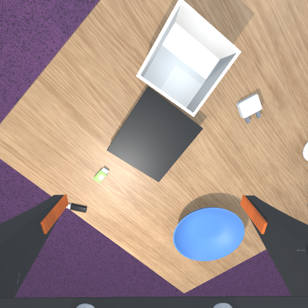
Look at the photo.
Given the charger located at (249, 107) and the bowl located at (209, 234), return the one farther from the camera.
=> The bowl, I'd say.
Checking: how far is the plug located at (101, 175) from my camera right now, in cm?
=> 37.8 cm.
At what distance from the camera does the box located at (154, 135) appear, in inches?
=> The box located at (154, 135) sits about 12.7 in away.
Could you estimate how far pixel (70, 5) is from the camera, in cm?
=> Estimated at 96.6 cm.
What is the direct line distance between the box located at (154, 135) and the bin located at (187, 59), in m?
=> The distance is about 0.149 m.
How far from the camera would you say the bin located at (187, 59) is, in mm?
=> I'd say 295 mm.
